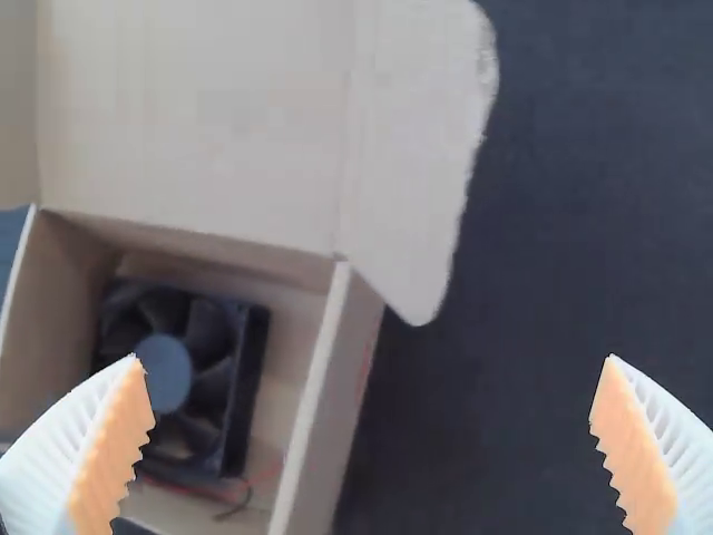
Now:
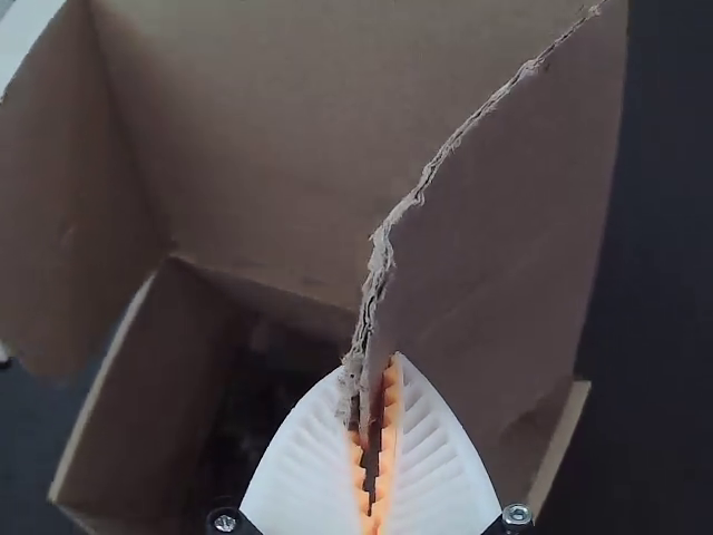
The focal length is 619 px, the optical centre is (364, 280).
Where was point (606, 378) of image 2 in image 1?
hidden
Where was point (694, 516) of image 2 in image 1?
[520, 374]
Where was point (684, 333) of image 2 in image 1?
[480, 212]
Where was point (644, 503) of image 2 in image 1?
[466, 364]
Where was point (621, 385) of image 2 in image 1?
hidden
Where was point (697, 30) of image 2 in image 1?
out of view
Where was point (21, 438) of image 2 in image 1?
out of view
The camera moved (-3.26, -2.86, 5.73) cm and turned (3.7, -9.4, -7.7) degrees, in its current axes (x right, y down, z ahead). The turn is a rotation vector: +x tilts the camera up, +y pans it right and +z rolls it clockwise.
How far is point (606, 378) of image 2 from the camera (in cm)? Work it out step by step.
Match in image 1: hidden, so can't triangulate
Depth by eye ≈ 25.4 cm
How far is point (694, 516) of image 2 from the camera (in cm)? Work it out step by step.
Match in image 1: (520, 374)
Lens distortion: too large to triangulate
Depth by eye ≈ 21.8 cm
